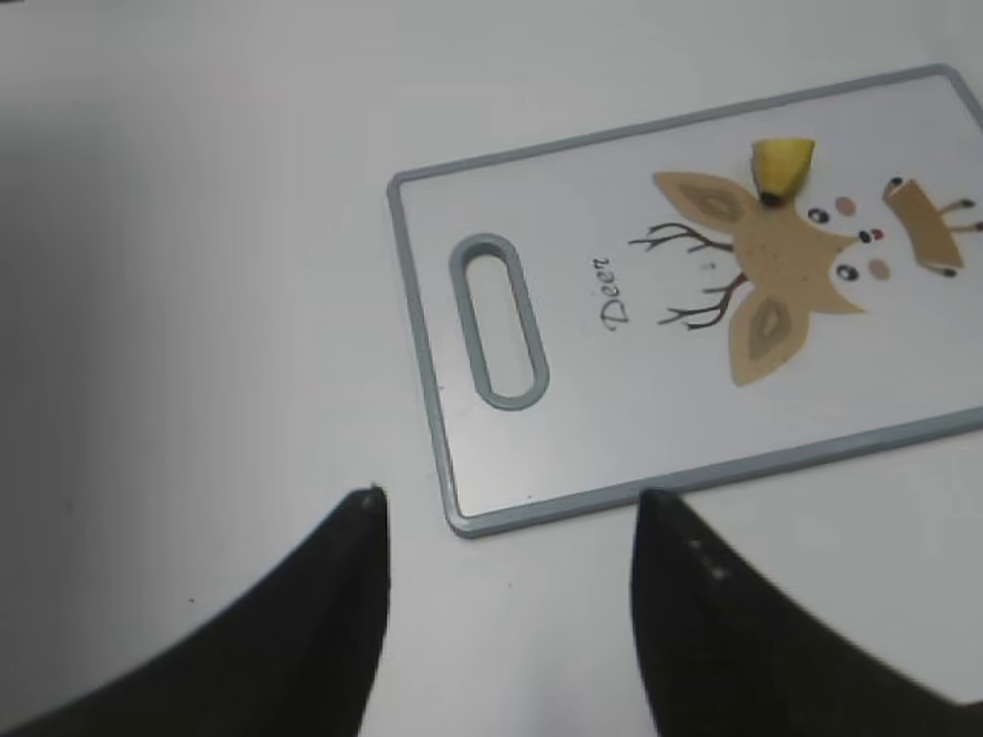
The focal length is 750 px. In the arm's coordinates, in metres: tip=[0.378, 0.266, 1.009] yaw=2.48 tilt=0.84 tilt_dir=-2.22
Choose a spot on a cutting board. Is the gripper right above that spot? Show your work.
Cutting board: at (506, 415)
Spot straight below the gripper: (501, 671)
Gap right in the picture ~ 0.001 m
Gap up in the picture ~ 0.119 m
Picture right, in the arm's axes = (cos(yaw), sin(yaw)) = (cos(2.48), sin(2.48)) = (-0.789, 0.614)
Picture up, in the arm's axes = (-sin(yaw), cos(yaw)) = (-0.614, -0.789)
Move = gap right * picture right + gap up * picture up = 0.001 * (-0.789, 0.614) + 0.119 * (-0.614, -0.789) = (-0.074, -0.093) m
Goal = tip + move = (0.378, 0.266) + (-0.074, -0.093) = (0.304, 0.173) m
Length of the move = sqrt((-0.074)**2 + (-0.093)**2) = 0.119 m
Lined up (within 0.02 m)? 0.119 >= 0.02, so no
